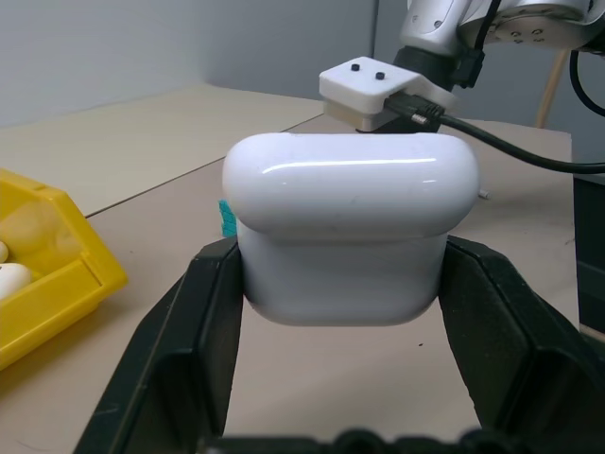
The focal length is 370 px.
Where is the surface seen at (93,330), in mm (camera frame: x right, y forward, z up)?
(-121, 212, -59)

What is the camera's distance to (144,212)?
0.347 m

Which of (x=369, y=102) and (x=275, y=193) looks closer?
(x=275, y=193)

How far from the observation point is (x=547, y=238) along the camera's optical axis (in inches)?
12.18

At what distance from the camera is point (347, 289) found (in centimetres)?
8.6

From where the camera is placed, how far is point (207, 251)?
0.085 metres

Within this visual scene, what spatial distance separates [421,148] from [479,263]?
27 mm

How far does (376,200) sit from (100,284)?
0.633ft

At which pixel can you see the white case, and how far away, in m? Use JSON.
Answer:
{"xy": [346, 228], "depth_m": 0.072}

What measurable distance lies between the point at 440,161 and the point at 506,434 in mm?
51

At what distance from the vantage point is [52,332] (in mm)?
191

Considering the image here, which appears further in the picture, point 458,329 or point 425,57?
point 425,57

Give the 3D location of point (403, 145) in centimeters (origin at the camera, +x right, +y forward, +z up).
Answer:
(1.9, 7.2, 1.6)

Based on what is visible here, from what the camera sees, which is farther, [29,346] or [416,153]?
[29,346]

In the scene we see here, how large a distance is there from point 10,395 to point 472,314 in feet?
0.693

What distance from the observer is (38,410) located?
6.69 inches

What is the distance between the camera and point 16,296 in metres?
0.182

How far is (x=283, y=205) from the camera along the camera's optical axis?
0.227 feet
